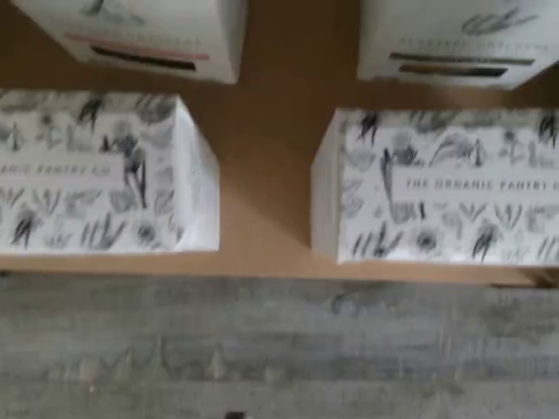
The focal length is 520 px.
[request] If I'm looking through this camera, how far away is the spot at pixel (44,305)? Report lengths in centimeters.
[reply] Roughly 45.8 centimeters
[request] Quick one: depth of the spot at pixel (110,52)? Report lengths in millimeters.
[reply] Roughly 359 millimeters
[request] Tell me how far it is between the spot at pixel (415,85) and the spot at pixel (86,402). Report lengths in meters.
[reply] Roughly 0.376 meters
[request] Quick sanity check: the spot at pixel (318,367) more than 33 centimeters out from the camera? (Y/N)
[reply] Y
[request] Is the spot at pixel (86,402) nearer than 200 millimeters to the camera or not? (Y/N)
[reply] N
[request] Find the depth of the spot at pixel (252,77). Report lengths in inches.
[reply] Roughly 15.7 inches
